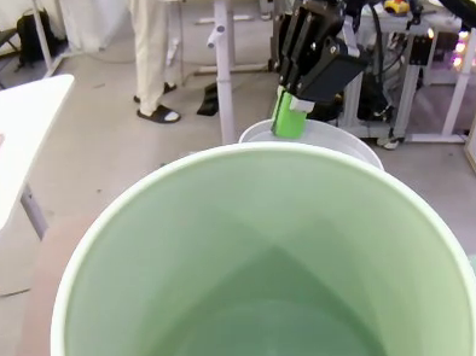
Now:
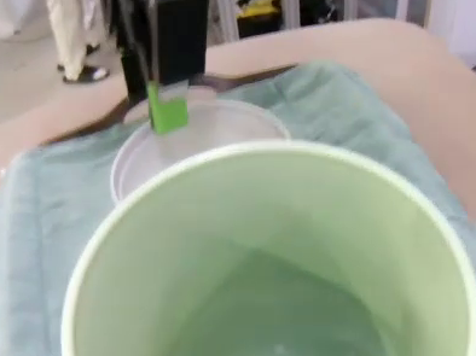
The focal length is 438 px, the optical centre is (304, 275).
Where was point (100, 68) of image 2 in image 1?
[174, 111]
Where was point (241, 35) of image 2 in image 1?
hidden
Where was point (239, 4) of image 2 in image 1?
hidden
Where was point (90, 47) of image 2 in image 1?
[167, 86]
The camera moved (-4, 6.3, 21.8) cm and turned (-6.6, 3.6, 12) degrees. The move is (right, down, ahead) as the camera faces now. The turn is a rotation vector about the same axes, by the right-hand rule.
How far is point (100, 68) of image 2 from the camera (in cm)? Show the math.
Match in image 1: (174, 111)
Lens distortion: too large to triangulate
Depth ≈ 191.1 cm
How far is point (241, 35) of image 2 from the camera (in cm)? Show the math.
Match in image 1: hidden, so can't triangulate
Depth ≈ 175.5 cm
